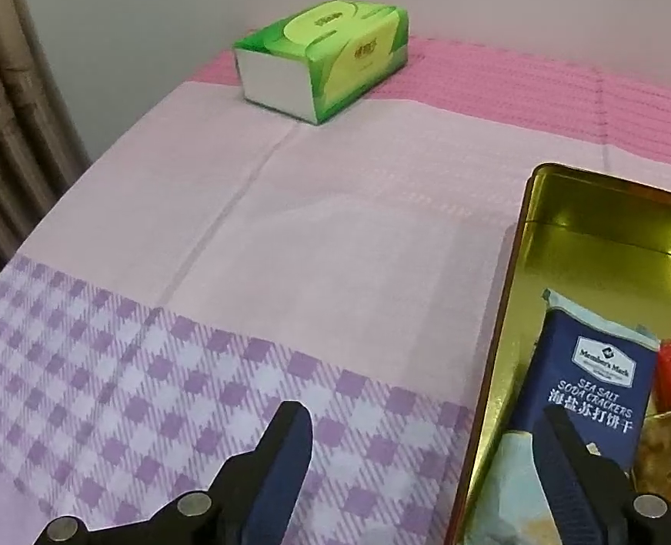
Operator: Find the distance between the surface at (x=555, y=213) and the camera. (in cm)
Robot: About 26.4 cm
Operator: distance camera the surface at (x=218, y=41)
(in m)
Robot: About 0.583 m
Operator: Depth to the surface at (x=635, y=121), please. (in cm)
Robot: About 34.7 cm
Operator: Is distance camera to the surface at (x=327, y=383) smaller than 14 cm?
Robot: No
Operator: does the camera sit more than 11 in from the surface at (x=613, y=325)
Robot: No
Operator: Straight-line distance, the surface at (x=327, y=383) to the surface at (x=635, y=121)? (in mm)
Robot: About 350 mm
